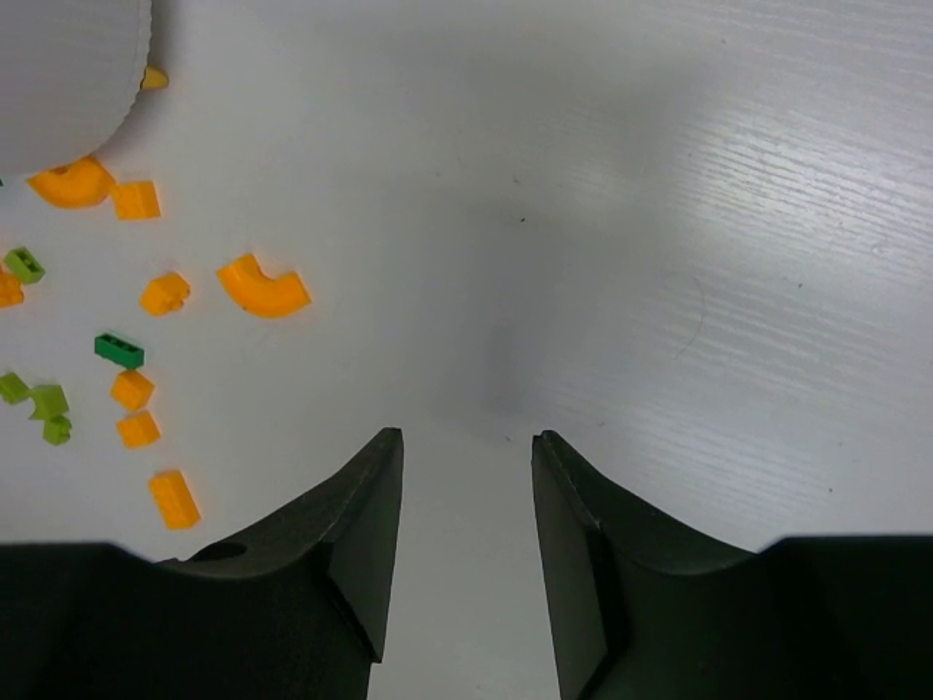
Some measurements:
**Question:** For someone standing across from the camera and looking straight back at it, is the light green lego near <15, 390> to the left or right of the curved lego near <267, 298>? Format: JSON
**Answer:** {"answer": "right"}

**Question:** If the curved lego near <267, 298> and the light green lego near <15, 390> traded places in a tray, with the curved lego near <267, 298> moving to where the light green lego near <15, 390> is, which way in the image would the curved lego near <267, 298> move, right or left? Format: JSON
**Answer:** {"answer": "left"}

